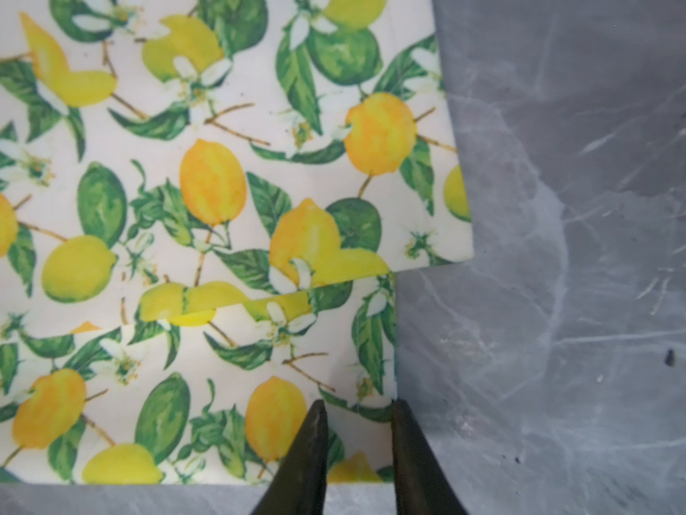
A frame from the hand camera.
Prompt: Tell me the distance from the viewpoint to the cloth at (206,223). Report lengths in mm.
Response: 99

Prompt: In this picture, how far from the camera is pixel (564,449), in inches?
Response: 4.0

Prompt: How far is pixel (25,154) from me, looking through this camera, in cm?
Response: 10.3

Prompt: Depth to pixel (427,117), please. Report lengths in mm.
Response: 93

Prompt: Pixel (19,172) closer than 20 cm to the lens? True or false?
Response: True.

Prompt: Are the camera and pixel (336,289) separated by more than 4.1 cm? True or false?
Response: True.

